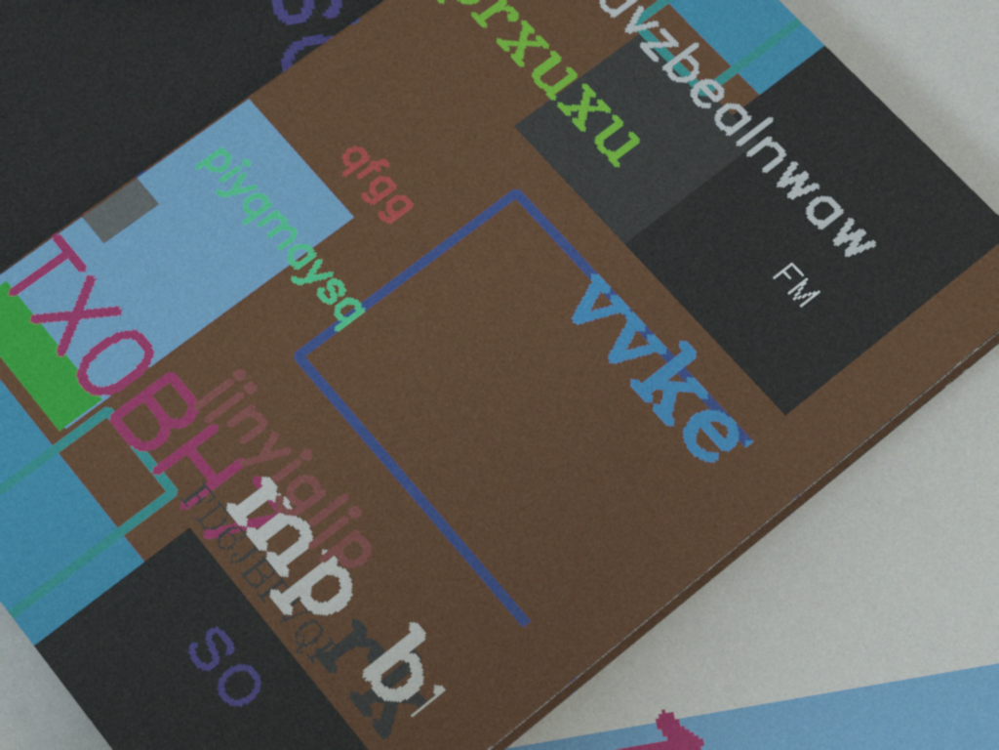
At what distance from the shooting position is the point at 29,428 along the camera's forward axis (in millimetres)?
390

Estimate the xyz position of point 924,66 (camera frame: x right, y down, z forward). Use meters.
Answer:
(0.085, -0.062, 0.428)

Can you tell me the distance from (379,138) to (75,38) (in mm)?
71

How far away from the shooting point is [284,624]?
37.5cm

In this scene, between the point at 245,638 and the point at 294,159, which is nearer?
the point at 245,638

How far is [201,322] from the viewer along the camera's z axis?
0.40 meters

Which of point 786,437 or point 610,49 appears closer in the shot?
point 786,437

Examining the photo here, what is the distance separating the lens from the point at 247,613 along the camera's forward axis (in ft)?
1.24

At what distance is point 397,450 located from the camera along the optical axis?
387 mm

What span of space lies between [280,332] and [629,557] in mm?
77

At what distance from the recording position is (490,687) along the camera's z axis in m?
0.37

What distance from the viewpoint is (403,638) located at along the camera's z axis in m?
0.37

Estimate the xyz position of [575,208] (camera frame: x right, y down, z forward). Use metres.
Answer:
(0.014, -0.032, 0.405)

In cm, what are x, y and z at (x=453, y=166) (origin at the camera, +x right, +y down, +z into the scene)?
(-0.9, -4.0, 40.8)

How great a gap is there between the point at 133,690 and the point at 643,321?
0.11m

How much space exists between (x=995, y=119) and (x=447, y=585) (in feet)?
0.48

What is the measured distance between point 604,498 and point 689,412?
0.075ft

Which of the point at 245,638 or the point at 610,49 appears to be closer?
the point at 245,638

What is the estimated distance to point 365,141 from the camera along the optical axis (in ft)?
1.35

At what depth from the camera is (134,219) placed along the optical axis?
1.331ft

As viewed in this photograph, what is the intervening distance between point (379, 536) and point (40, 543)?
2.39 inches
